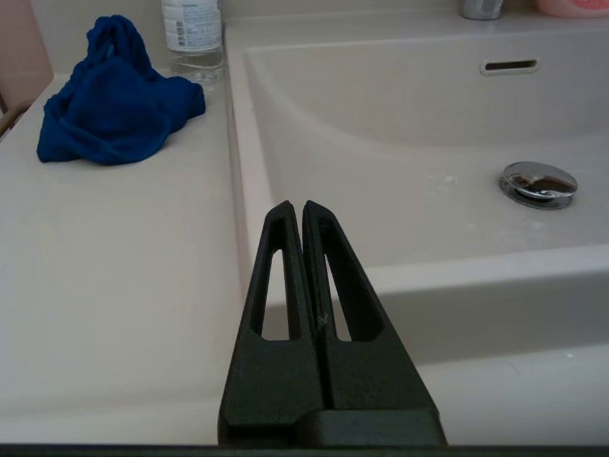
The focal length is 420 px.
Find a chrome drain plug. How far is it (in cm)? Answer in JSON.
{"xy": [538, 183], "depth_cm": 41.0}
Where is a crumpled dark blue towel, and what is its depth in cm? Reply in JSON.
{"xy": [113, 101], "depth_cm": 34.6}
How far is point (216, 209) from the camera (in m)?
0.30
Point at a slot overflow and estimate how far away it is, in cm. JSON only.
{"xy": [510, 65], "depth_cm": 45.0}
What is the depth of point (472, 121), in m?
0.47
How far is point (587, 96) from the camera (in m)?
0.47
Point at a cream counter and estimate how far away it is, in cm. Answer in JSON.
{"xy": [46, 273], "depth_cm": 25.6}
